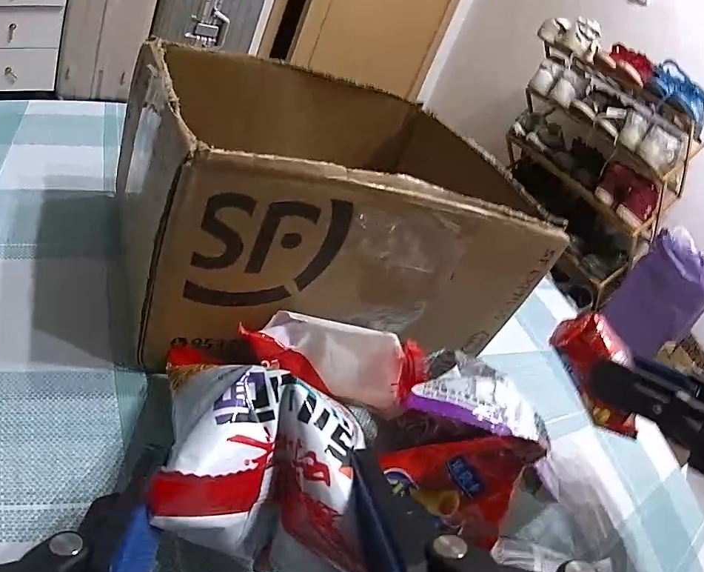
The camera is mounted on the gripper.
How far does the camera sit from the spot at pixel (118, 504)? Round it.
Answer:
Approximately 7 cm
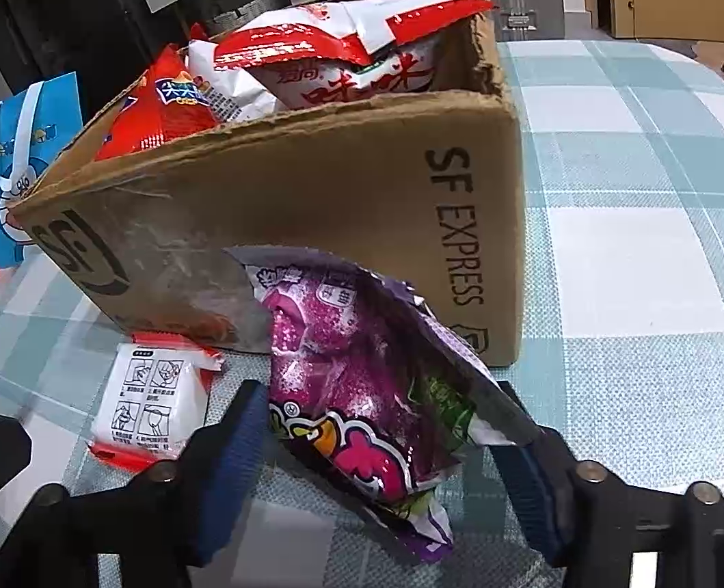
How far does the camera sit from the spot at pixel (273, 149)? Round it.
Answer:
Approximately 8 cm
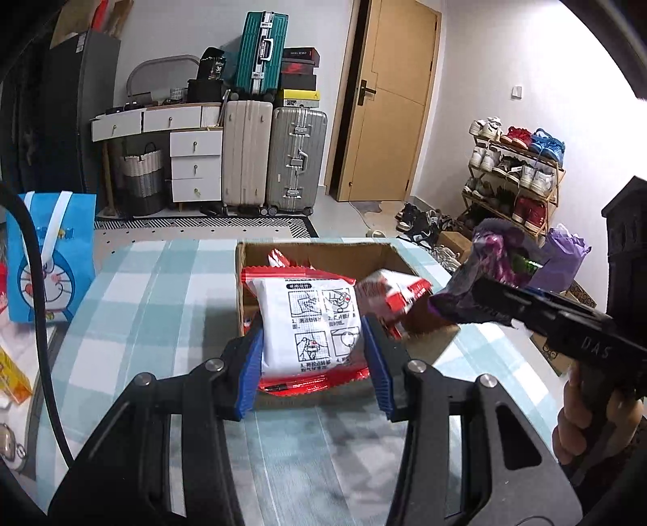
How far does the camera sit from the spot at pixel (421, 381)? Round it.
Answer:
Approximately 7 cm
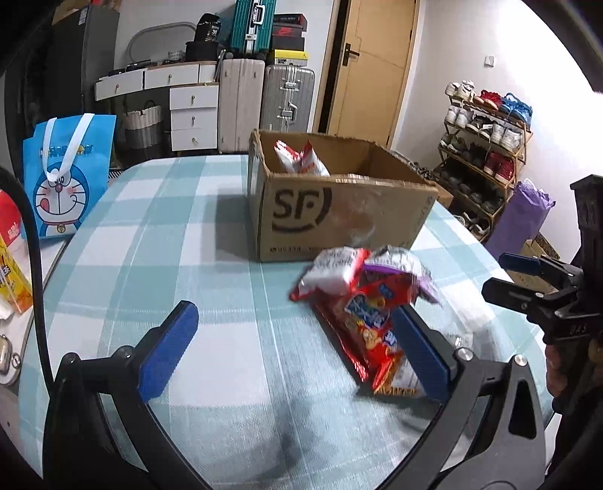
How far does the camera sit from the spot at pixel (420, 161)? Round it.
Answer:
Approximately 236 cm
